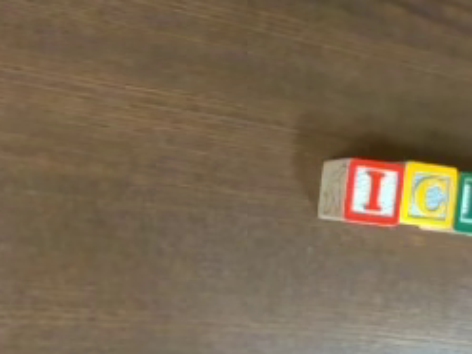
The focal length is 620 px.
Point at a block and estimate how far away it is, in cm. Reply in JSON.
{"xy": [431, 179], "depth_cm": 30.2}
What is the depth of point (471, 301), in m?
0.353
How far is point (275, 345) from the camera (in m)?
0.320
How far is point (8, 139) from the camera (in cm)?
27.3
